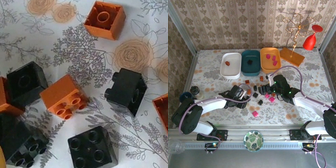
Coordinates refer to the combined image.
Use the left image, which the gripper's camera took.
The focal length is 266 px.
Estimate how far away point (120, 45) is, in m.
0.27
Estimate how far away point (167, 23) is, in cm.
27.2
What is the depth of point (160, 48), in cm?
26.0
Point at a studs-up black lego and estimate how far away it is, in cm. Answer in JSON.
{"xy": [92, 151], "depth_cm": 21.2}
